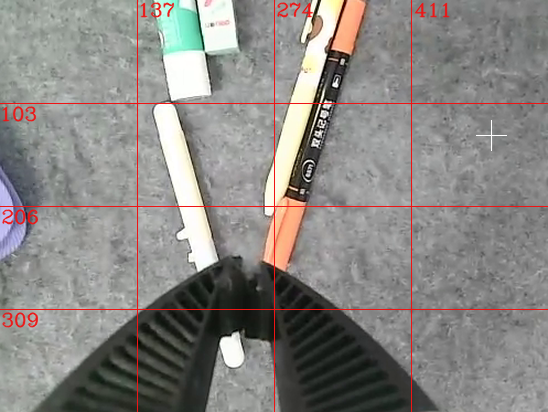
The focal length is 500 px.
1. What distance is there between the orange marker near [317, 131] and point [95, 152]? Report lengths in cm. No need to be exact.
11 cm.
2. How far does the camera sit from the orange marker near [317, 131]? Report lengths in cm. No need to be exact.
24 cm.
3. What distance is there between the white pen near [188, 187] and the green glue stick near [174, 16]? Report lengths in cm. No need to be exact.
8 cm.
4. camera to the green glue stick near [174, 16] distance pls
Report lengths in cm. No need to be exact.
22 cm.
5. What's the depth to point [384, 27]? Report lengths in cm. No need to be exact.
24 cm.
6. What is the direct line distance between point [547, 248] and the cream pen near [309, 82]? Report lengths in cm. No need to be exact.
15 cm.
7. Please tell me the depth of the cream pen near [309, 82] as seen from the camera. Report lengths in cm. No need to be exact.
24 cm.
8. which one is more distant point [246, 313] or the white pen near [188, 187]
The white pen near [188, 187].
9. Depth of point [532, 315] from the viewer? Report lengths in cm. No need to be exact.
27 cm.
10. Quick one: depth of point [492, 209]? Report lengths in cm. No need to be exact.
26 cm.
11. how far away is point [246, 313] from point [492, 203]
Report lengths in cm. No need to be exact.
17 cm.
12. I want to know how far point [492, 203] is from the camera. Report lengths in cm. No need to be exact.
25 cm.
